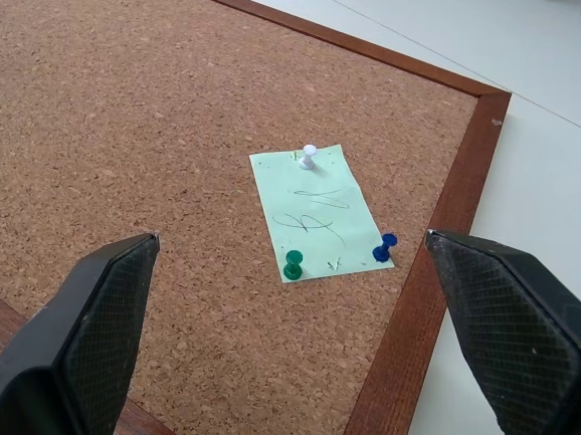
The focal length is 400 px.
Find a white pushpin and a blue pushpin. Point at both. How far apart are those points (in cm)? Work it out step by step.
White pushpin: at (309, 155), depth ≈ 19.8 cm
Blue pushpin: at (385, 248), depth ≈ 17.0 cm
Offset in the image plane ≈ 5.3 cm
Depth offset = 19.8 - 17.0 = 2.8 cm
Total distance = √(offset in the image plane² + depth offset²) = √(5.3² + 2.8²) = 6.0 cm
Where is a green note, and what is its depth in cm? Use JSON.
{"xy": [317, 212], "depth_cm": 18.7}
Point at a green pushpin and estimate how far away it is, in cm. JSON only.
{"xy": [295, 265], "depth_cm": 16.2}
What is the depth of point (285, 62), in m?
0.268
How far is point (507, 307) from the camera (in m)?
0.072
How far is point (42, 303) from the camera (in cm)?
14.8
